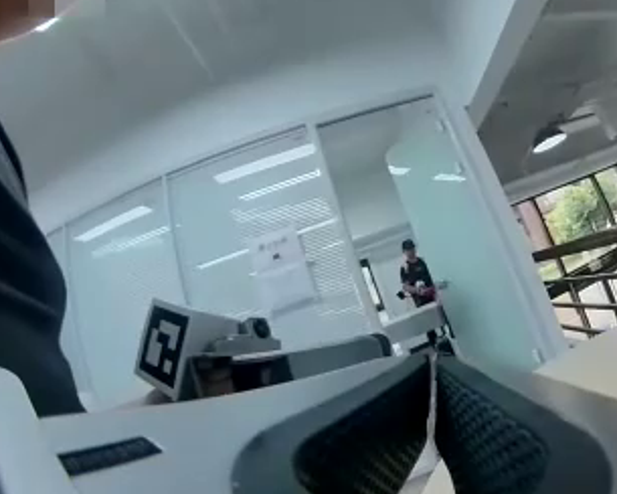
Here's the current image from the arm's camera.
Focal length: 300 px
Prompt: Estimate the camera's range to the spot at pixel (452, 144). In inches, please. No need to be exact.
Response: 71 inches.

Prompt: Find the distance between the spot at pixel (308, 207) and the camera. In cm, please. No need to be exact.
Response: 194 centimeters.

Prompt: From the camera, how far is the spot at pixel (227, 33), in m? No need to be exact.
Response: 2.26 meters.

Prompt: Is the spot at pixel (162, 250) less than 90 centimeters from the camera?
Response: No.

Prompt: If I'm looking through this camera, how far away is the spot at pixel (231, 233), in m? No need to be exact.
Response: 2.04 meters.

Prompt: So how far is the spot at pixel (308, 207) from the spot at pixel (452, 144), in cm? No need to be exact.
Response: 104 centimeters.

